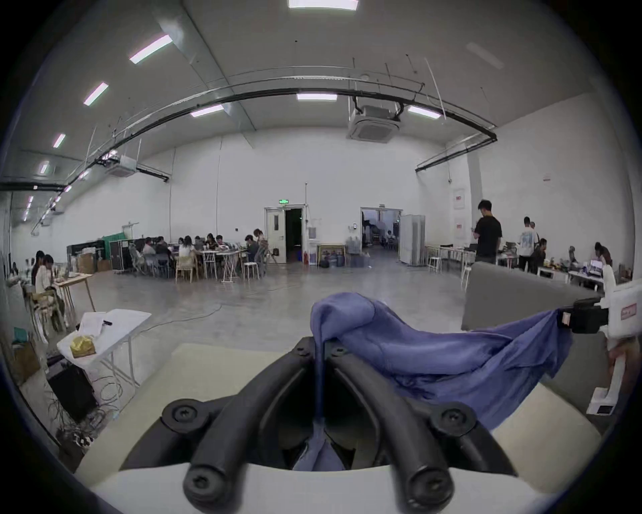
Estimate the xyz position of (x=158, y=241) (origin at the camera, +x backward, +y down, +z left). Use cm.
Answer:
(-405.5, -45.6, 455.2)

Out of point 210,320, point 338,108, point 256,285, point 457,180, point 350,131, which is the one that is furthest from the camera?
point 457,180

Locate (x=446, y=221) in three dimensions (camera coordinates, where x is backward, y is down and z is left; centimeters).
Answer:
(-736.7, -168.7, -571.0)

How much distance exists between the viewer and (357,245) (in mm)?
6736

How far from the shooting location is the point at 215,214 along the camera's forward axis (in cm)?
658.2

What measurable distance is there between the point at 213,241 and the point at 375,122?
18.623ft

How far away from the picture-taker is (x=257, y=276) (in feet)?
16.38

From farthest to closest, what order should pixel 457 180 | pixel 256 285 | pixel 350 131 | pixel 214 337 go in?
pixel 457 180 → pixel 256 285 → pixel 350 131 → pixel 214 337

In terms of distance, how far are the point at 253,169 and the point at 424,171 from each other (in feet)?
23.25

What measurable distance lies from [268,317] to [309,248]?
4419 millimetres

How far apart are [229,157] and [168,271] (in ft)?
15.89

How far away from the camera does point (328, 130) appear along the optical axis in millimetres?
6440

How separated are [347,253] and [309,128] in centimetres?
515.1

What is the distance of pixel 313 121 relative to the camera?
236.30 inches

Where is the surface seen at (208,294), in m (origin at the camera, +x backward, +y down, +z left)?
(-3.453, 0.759, 2.335)

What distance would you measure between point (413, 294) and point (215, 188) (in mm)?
7535

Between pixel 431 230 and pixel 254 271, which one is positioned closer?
pixel 254 271

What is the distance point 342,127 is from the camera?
6452 mm

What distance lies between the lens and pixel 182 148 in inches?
233.18

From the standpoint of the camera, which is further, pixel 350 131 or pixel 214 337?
pixel 350 131

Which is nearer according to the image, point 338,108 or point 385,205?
point 338,108

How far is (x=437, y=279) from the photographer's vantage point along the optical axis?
4.53 m

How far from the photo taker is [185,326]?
6.777ft
